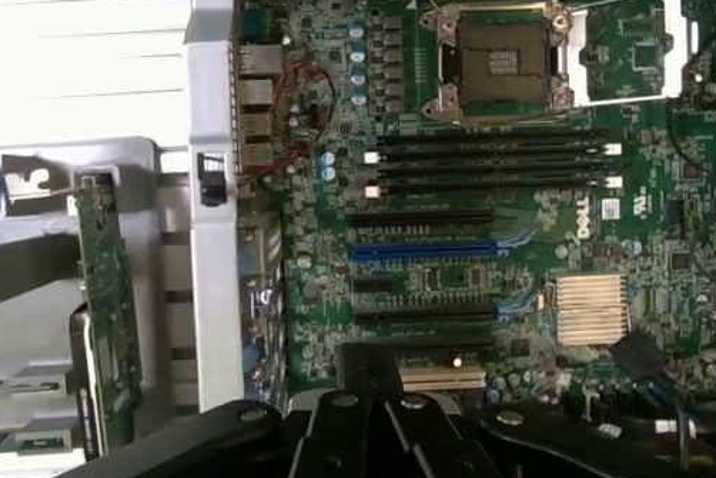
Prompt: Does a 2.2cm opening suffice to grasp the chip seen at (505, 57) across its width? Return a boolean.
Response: False

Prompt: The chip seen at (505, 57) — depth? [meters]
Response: Approx. 0.354m

